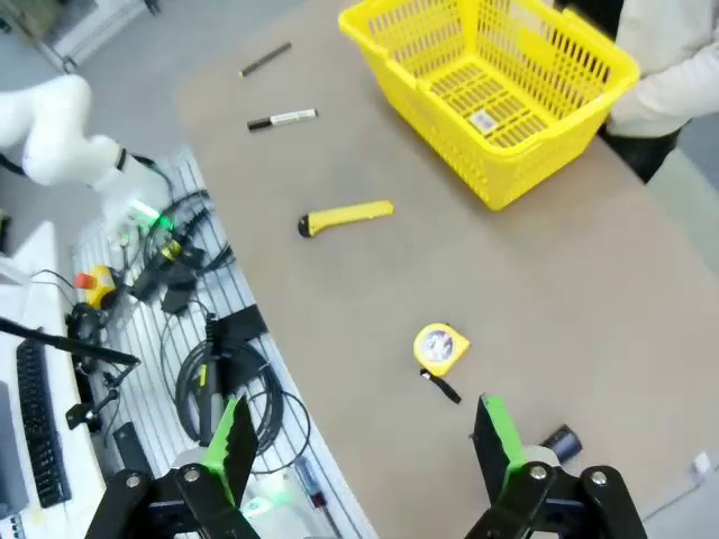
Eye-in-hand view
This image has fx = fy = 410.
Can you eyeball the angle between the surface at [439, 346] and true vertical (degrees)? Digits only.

88

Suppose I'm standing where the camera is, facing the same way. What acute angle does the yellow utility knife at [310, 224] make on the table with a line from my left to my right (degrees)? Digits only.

12

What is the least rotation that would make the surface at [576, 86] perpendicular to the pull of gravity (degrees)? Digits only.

83

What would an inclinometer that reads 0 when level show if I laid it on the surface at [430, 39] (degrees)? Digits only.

84

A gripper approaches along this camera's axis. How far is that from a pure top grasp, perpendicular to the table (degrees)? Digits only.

25

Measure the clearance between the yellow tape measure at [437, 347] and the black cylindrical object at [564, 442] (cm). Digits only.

14.9

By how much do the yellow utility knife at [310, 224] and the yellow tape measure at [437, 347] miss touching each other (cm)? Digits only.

17.8

